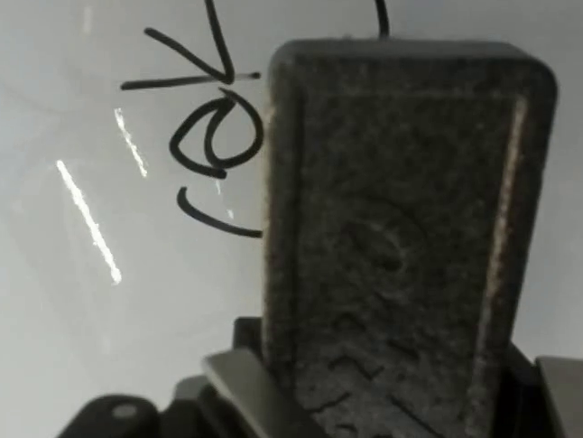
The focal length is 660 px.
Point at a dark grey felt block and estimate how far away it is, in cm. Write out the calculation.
Location: (411, 121)
Edges: (266, 267), (522, 275)
Span in the image = sqrt((522 - 266)^2 + (275 - 267)^2) = 256 px
True span: about 4.9 cm
Distance from the camera = focal length * true span / span in the image = 660 * 4.9 / 256 = 12.6 cm
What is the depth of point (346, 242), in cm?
12.5
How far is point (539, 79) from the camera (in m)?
0.113
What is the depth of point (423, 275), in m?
0.127
